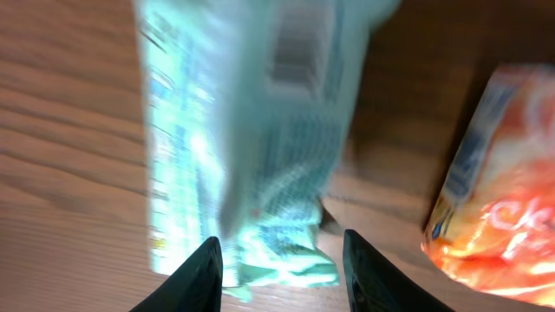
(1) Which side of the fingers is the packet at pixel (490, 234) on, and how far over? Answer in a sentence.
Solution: The lateral move that lines the hand up with the packet at pixel (490, 234) is 7.1 cm right.
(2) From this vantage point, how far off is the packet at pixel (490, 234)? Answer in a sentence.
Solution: The z-distance from the camera to the packet at pixel (490, 234) is 9.1 cm.
